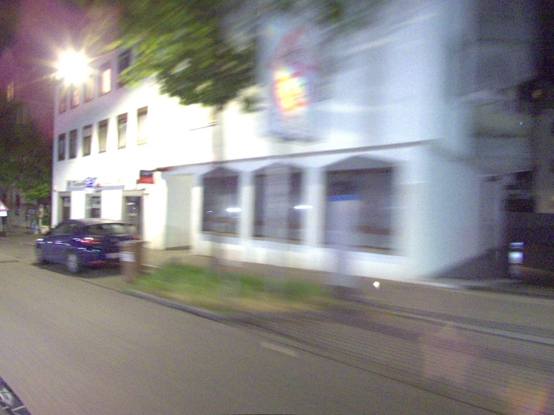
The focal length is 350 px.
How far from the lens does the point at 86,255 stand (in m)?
8.76

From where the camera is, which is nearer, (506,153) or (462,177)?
(506,153)

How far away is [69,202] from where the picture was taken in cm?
1950

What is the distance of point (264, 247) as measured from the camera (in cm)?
1009

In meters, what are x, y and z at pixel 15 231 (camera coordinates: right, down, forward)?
(-20.62, 1.82, 26.45)

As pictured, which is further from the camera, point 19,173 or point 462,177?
point 19,173

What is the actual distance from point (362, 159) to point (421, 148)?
4.31 feet

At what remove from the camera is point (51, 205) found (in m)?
24.0

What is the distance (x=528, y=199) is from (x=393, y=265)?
22.0m

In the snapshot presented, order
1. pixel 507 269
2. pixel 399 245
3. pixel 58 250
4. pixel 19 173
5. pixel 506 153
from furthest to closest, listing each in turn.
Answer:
1. pixel 19 173
2. pixel 507 269
3. pixel 58 250
4. pixel 506 153
5. pixel 399 245

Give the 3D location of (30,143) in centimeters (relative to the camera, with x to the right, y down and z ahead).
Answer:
(-1616, -411, 2207)

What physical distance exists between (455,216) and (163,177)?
33.4ft

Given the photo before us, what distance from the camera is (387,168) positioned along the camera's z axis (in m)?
7.87

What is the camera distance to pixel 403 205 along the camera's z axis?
24.5ft

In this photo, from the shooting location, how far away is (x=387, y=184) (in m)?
8.13

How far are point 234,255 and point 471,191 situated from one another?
25.0 feet

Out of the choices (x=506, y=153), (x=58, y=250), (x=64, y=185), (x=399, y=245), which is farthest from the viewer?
(x=64, y=185)

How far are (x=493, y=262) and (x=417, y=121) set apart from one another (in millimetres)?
10775

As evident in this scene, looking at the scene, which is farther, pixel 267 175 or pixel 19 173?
pixel 19 173

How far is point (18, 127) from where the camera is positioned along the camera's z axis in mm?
21353

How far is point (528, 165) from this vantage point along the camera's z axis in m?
10.2

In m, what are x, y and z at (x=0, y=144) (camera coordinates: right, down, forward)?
(-17.32, -3.83, 21.00)

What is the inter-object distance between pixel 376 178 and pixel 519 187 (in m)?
21.6
